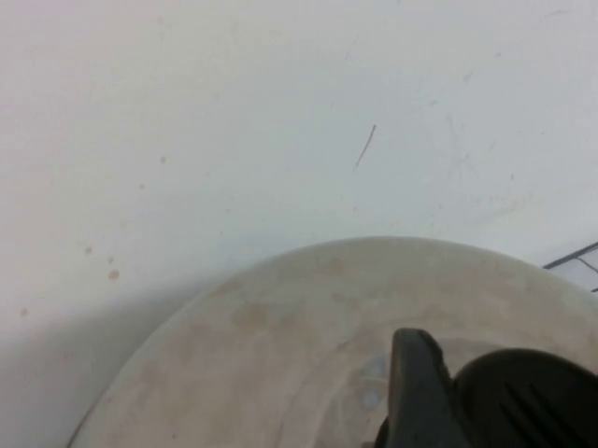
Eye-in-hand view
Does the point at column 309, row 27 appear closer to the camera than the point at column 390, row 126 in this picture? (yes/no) yes
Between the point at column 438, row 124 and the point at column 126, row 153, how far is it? 8.1 inches
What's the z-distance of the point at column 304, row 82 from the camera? 11.1 inches
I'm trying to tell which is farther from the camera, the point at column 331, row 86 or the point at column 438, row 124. the point at column 438, row 124
